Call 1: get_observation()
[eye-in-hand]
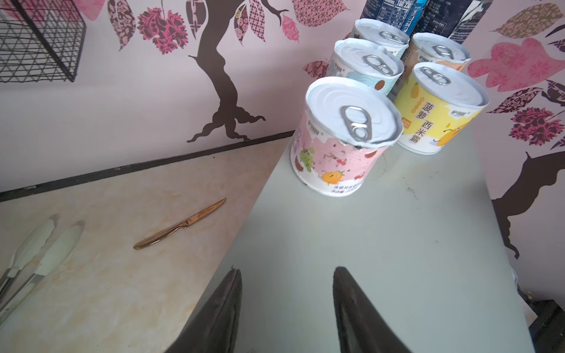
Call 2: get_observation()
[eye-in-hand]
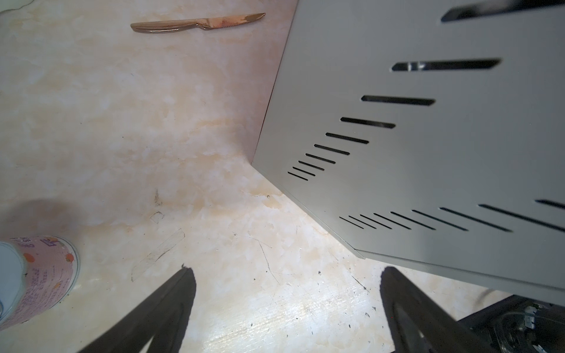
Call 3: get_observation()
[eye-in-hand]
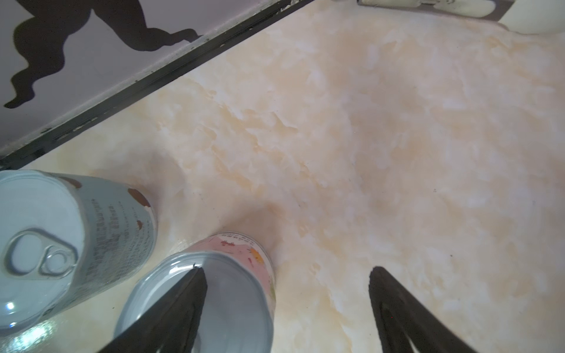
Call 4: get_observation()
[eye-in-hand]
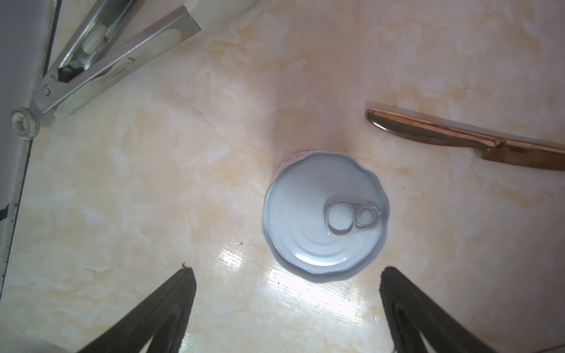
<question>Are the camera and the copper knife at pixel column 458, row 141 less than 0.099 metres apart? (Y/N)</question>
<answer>N</answer>
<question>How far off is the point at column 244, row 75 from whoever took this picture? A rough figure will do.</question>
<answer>From where the picture was taken, the point at column 244, row 75 is about 0.16 metres away.</answer>
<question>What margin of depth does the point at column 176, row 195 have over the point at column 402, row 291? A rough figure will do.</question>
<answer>The point at column 176, row 195 is farther from the camera than the point at column 402, row 291 by 0.10 metres.</answer>
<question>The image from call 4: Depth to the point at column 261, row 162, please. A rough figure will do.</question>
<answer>Judging by eye, the point at column 261, row 162 is 0.17 metres from the camera.</answer>
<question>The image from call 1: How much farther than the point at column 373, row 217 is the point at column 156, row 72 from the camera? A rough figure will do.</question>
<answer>The point at column 156, row 72 is more remote from the camera than the point at column 373, row 217 by 0.27 metres.</answer>
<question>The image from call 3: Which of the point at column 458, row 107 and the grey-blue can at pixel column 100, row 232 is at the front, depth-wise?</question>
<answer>The nearer to the camera, of the point at column 458, row 107 and the grey-blue can at pixel column 100, row 232, is the grey-blue can at pixel column 100, row 232.</answer>
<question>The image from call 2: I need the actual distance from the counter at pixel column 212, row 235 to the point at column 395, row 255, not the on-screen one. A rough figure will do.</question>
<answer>The point at column 395, row 255 lies at a distance from the counter at pixel column 212, row 235 of about 0.22 metres.</answer>
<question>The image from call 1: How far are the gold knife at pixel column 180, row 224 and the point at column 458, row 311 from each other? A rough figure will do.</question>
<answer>The distance separating the gold knife at pixel column 180, row 224 and the point at column 458, row 311 is roughly 0.51 metres.</answer>
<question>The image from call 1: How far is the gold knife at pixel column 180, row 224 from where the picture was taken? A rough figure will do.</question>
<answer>Seen from the camera, the gold knife at pixel column 180, row 224 lies at a depth of 0.48 metres.</answer>
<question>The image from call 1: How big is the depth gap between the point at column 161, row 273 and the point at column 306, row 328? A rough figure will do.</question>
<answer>The point at column 161, row 273 is farther from the camera than the point at column 306, row 328 by 0.30 metres.</answer>
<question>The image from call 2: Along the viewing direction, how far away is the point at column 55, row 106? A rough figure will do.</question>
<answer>The camera is separated from the point at column 55, row 106 by 0.25 metres.</answer>
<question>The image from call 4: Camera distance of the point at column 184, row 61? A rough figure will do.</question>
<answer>The camera sees the point at column 184, row 61 at a depth of 0.16 metres.</answer>
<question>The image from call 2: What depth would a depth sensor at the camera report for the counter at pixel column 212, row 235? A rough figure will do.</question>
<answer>The counter at pixel column 212, row 235 has a depth from the camera of 0.26 metres.</answer>
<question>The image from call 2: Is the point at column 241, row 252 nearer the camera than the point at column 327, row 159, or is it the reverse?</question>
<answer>Of the point at column 241, row 252 and the point at column 327, row 159, the one in front from the camera's view is the point at column 327, row 159.</answer>
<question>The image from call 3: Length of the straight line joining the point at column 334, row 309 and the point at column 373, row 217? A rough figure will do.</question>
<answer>From the point at column 334, row 309 to the point at column 373, row 217 it is 0.07 metres.</answer>
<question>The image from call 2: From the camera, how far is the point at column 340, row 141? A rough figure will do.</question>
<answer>The range from the camera to the point at column 340, row 141 is 0.13 metres.</answer>
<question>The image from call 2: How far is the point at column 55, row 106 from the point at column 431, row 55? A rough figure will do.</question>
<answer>The estimated distance from the point at column 431, row 55 to the point at column 55, row 106 is 0.39 metres.</answer>
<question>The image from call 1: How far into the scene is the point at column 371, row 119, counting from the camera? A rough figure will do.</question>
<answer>The point at column 371, row 119 has a depth from the camera of 0.15 metres.</answer>
